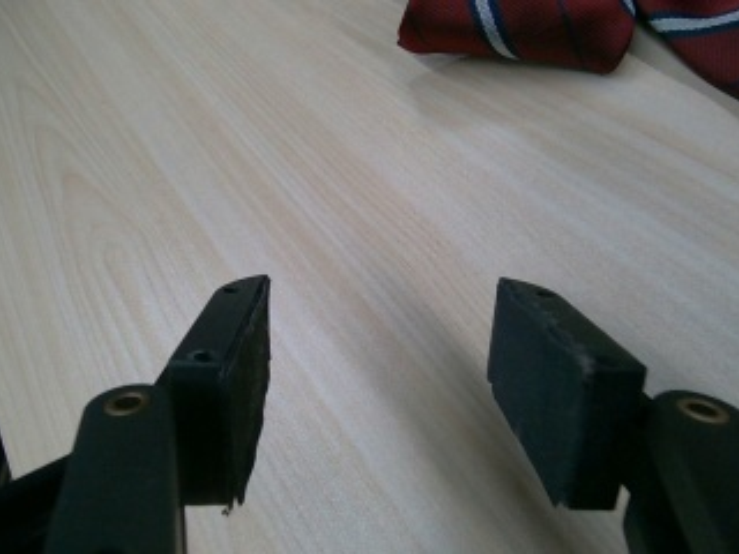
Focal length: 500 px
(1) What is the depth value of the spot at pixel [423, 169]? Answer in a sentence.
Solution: The spot at pixel [423, 169] is at a depth of 16.1 cm.
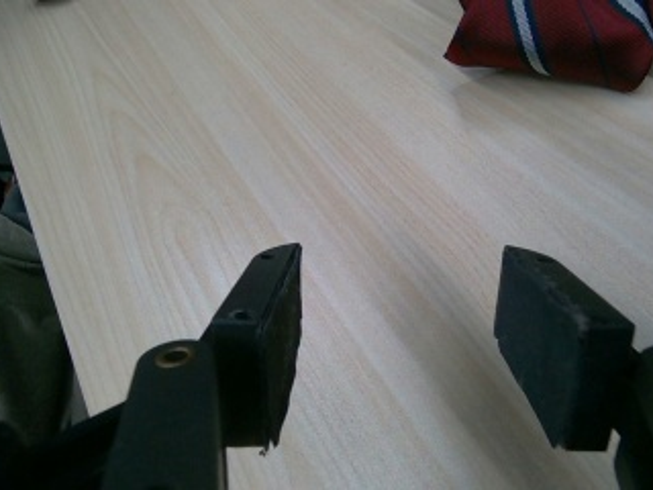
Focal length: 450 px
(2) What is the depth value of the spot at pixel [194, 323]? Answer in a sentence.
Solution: The spot at pixel [194, 323] is at a depth of 18.1 cm.
